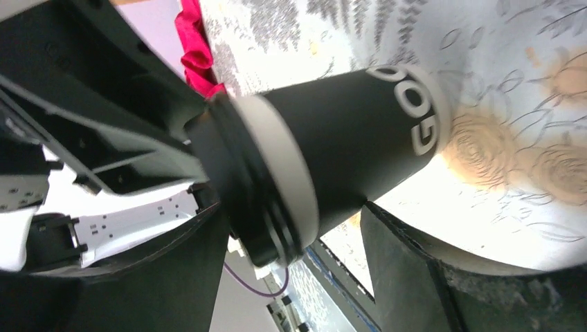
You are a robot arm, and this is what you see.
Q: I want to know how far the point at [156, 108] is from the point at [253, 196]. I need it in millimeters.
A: That's roughly 124 mm.
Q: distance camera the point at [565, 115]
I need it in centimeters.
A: Approximately 11.3 cm.
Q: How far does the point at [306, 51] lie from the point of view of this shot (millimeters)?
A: Estimated at 262 mm.
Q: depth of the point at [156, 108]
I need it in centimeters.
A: I'd estimate 19.4 cm.
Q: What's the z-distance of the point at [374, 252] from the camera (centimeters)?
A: Its depth is about 12.2 cm.
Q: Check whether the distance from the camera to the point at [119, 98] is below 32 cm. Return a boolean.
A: true
